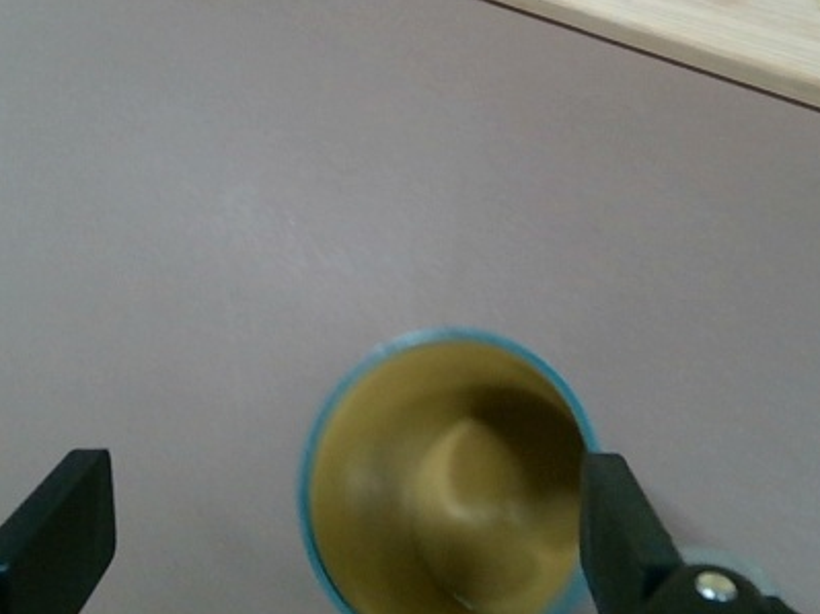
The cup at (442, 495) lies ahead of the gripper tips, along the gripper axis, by 107 mm.
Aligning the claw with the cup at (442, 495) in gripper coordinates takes 26 mm right and 51 mm down.
